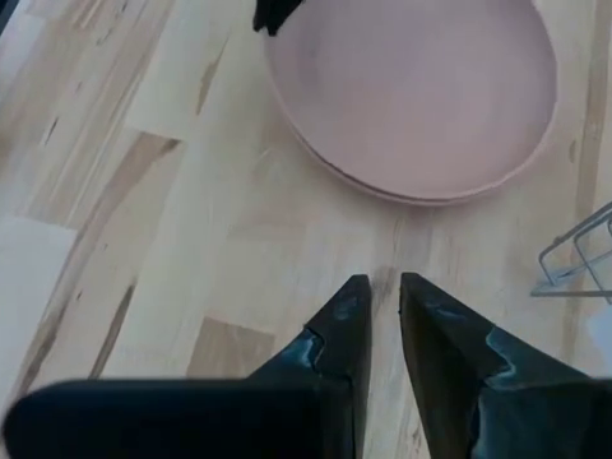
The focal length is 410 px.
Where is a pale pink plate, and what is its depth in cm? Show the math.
Pixel: (415, 78)
Edge pixels: (281, 102), (555, 102)
Size in pixels = 555 - 281 = 274 px
Actual size ≈ 18.5 cm
Distance from the camera = focal length × actual size / size in pixels = 410 × 18.5 / 274 = 27.7 cm
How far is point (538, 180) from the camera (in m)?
0.290
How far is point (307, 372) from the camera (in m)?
0.059
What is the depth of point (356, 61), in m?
0.293
